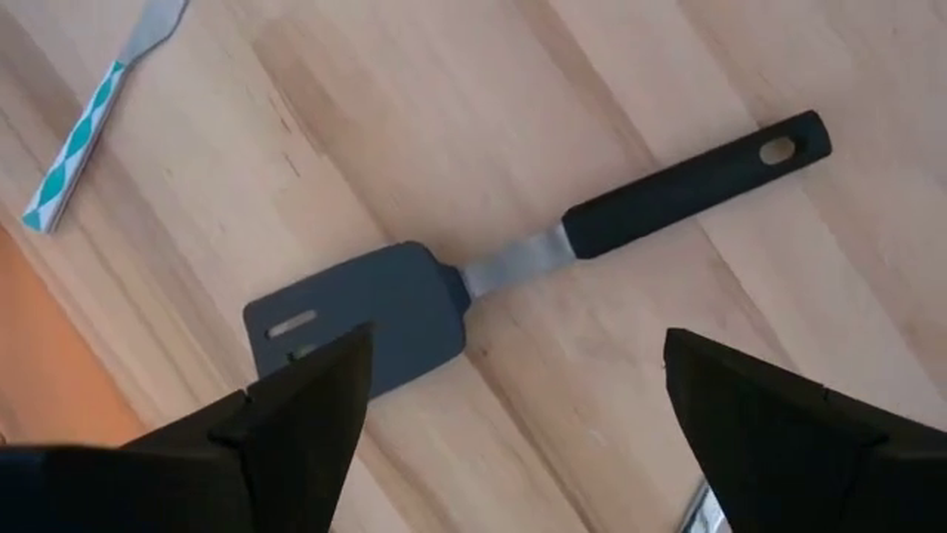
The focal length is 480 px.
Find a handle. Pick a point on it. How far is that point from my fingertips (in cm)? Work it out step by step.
Where the fingertips would meet: at (521, 354), depth ~ 11.0 cm
Handle: at (637, 209), depth ~ 22.4 cm
Forward = object depth - fingertip depth = 22.4 - 11.0 = 11.4 cm
Right of the fingertips ~ 6.4 cm
Down from the fingertips ~ -4.8 cm
Total distance = sqrt(forward**2 + right**2 + down**2) = sqrt(11.4**2 + 6.4**2 + (-4.8)**2) = 13.9 cm
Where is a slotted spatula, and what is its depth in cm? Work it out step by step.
Location: (395, 289)
Edge pixels: (258, 370), (829, 141)
Size in the image = sqrt((829 - 258)**2 + (370 - 141)**2) = 615 px
Real size ~ 31.6 cm
Distance from the camera = focal length * real size / size in the image = 480 * 31.6 / 615 = 24.7 cm
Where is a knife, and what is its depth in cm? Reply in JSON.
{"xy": [56, 175], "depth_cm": 28.6}
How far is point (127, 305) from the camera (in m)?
0.299
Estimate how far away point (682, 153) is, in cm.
23.0
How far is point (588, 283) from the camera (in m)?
0.247
